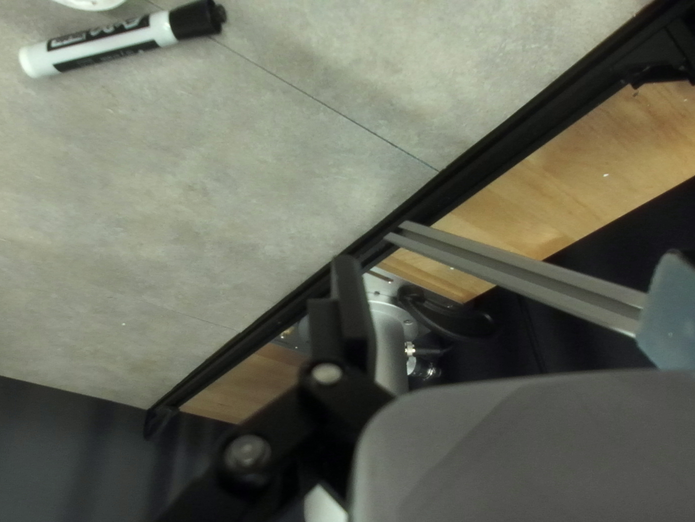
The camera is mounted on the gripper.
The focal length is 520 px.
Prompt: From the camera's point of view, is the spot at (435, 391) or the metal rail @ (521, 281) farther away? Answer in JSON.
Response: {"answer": "metal rail @ (521, 281)"}

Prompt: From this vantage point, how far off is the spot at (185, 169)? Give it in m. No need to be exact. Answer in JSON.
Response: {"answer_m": 0.37}

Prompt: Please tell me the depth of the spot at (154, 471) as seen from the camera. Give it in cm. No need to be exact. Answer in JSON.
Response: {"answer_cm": 78}

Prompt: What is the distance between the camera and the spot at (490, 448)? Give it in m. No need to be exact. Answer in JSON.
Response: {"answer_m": 0.07}

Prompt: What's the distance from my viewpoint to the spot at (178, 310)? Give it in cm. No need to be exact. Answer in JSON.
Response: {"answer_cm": 54}

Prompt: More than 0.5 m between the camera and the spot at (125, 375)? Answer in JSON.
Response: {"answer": true}

